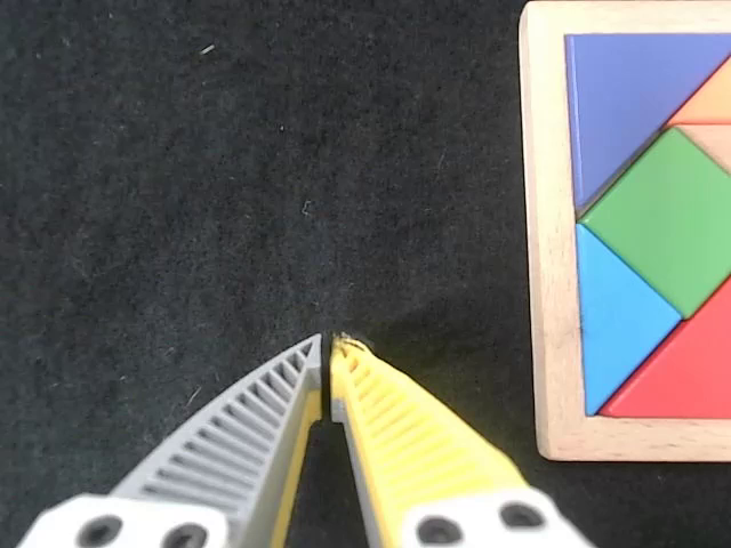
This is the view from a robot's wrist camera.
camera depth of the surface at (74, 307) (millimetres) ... 138
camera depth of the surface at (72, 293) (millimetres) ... 138
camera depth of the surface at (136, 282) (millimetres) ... 138
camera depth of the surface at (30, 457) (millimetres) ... 134
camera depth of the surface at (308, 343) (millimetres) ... 125
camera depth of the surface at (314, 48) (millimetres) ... 144
